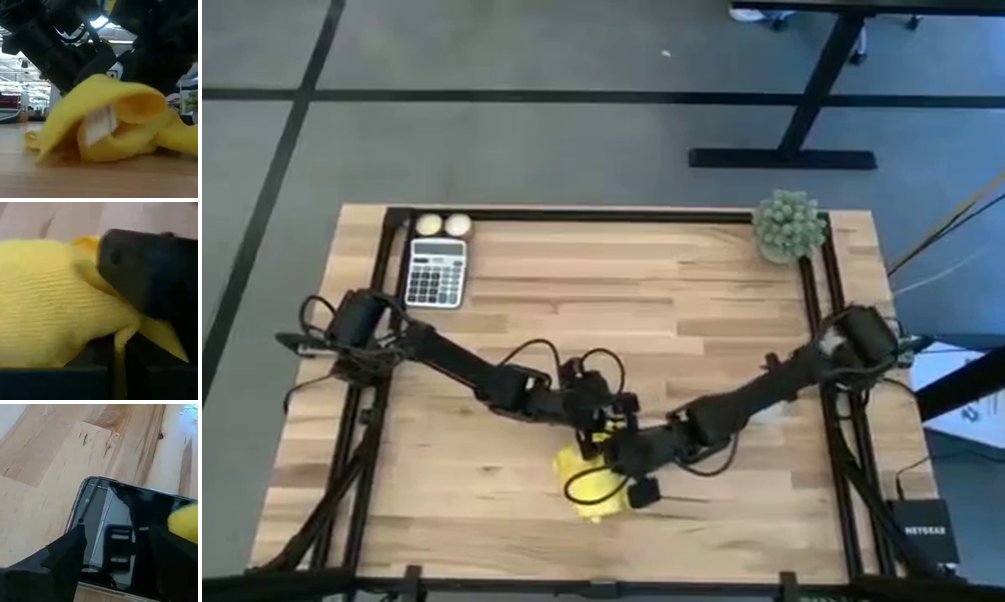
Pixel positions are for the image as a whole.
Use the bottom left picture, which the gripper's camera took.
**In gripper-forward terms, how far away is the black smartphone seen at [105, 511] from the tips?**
approximately 1.0 centimetres

